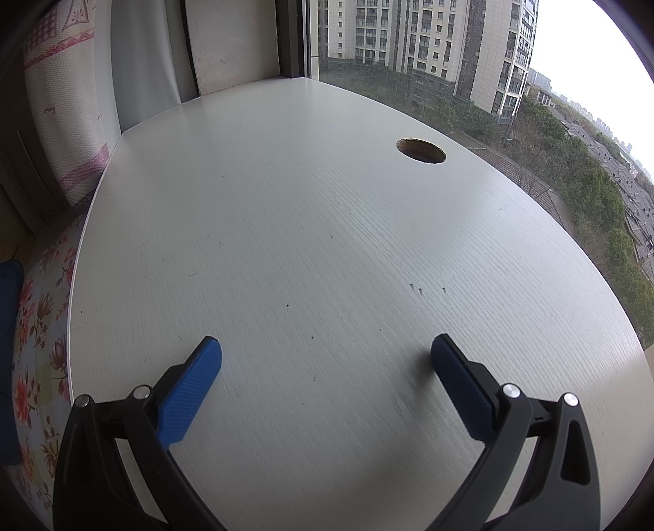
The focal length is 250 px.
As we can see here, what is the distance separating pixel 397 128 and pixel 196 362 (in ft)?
0.980

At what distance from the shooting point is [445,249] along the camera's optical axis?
152 mm

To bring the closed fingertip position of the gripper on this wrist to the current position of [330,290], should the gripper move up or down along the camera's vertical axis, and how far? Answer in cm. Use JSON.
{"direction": "up", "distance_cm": 2.5}

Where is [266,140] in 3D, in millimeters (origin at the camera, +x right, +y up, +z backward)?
(-63, 137, -240)

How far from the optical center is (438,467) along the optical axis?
3.14 inches

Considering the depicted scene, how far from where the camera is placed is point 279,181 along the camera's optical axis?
194 millimetres

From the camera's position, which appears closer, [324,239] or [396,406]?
[396,406]

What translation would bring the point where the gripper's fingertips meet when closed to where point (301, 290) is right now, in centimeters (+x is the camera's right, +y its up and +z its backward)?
(-1.4, 2.5, -0.7)

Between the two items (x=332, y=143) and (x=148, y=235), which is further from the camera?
(x=332, y=143)

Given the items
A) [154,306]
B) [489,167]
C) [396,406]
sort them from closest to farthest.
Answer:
[396,406], [154,306], [489,167]

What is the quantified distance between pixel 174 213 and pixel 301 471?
19.8cm

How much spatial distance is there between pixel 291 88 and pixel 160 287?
423 mm

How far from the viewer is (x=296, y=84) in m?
0.393

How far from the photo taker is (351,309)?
0.423ft

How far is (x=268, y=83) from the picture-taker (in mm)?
416

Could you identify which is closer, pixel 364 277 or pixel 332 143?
pixel 364 277

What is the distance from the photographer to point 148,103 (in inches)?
14.15

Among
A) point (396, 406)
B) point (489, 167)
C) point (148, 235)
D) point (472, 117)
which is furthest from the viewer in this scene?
point (472, 117)

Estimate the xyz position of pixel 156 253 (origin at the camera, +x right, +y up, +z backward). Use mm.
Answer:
(-122, 11, -153)

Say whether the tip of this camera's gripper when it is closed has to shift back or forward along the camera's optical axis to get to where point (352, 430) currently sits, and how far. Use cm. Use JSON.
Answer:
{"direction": "back", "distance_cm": 3.5}

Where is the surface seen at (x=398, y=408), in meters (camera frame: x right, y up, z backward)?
(0.033, -0.064, -0.099)

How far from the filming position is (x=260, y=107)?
313 mm

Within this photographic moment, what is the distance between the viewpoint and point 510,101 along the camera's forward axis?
1.254 ft

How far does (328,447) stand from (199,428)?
6.1 centimetres

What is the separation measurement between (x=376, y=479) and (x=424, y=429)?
0.032 m

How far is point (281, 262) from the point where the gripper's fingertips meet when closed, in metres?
0.052

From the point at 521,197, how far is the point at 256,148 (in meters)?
0.277
